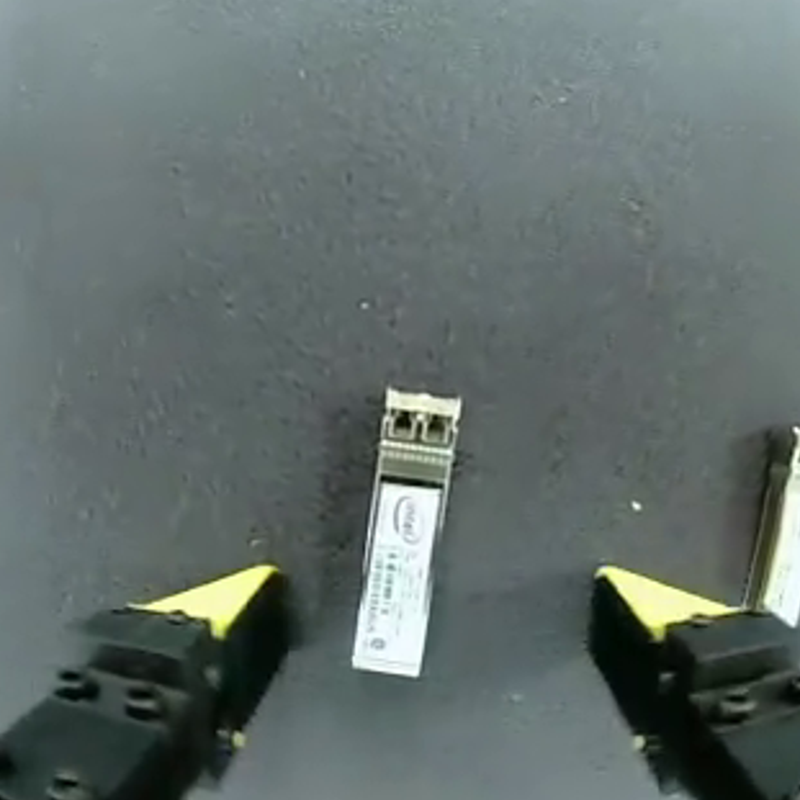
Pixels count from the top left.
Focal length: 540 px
(1) What's the camera depth reading for the small silver optical module, in inches? Number only.
Solution: 3.8
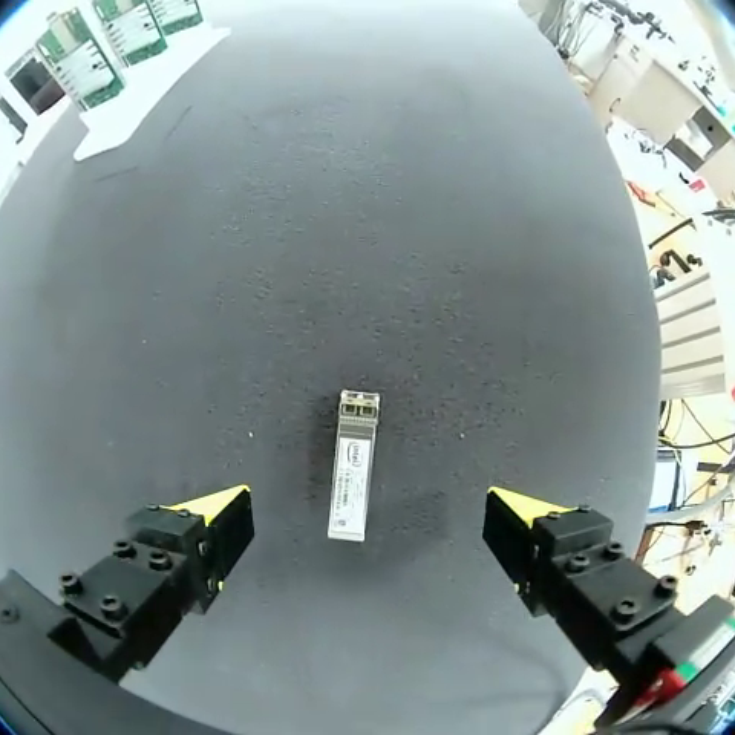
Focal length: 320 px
(2) What's the camera depth reading for the dark tabletop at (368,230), in inches? Number only.
Solution: 5.1
